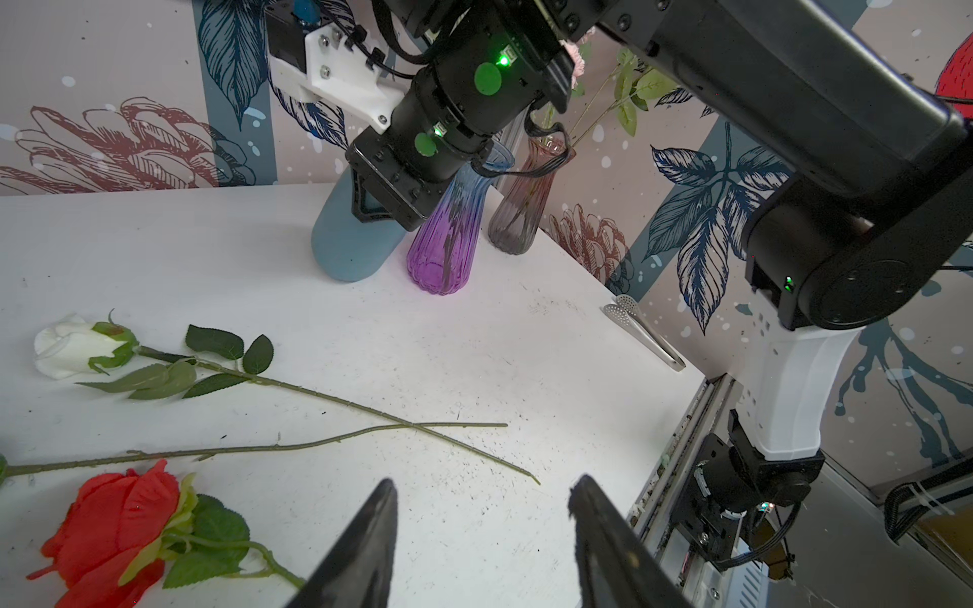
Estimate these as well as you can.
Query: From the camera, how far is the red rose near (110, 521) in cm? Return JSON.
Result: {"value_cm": 22.0}
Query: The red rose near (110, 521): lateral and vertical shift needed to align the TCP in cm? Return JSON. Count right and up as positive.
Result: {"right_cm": -23.9, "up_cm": -13.2}
